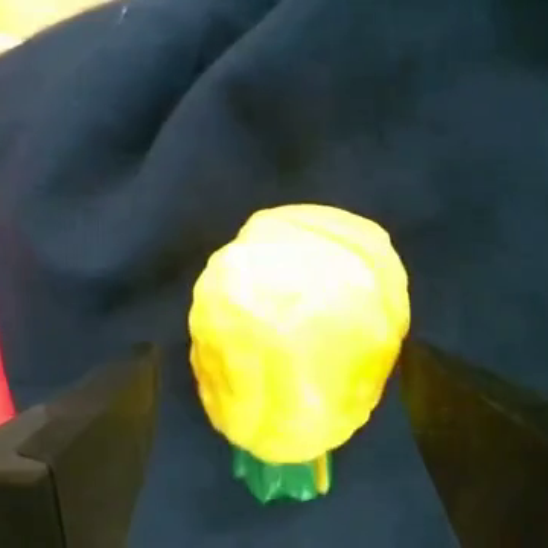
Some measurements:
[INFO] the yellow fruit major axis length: 7.1 cm
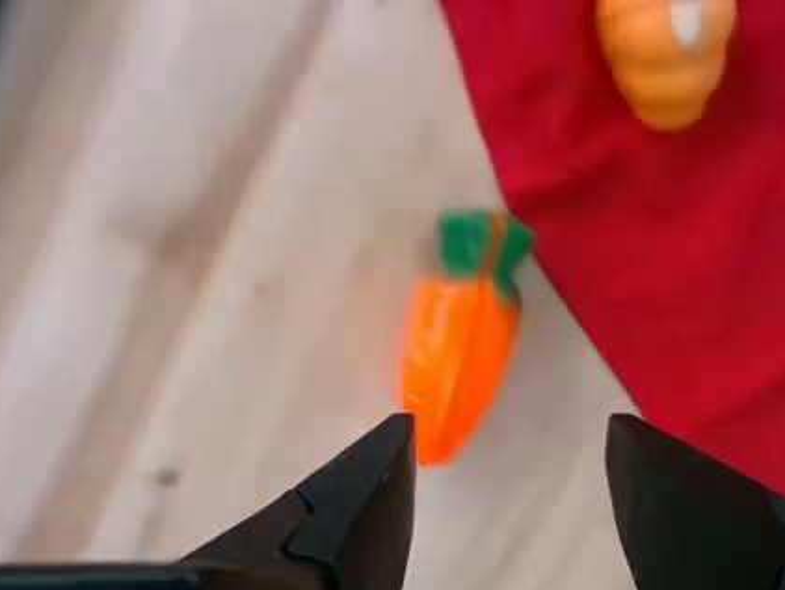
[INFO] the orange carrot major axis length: 9.0 cm
